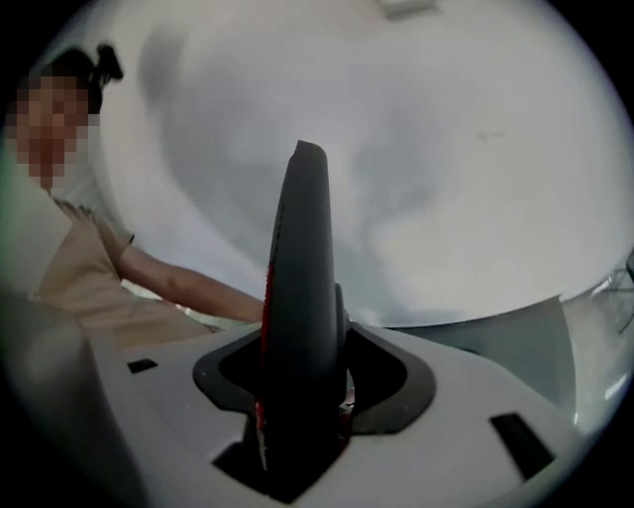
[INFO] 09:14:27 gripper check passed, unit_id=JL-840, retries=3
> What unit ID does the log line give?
JL-840
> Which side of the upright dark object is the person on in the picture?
The person is to the left of the upright dark object.
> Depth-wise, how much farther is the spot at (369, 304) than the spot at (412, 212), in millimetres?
368
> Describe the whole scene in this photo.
A wide, round-edged view shows a tall dark piece standing up from a pale base with black patches. A person with dark hair and a tan top, whose face is pixelated, is on the left with an arm reaching toward the middle. Behind them is a large, plain whitish surface with soft grey shadows.
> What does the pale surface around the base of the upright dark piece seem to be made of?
Smooth, hard plastic, by the look of it
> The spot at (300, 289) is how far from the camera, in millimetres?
85
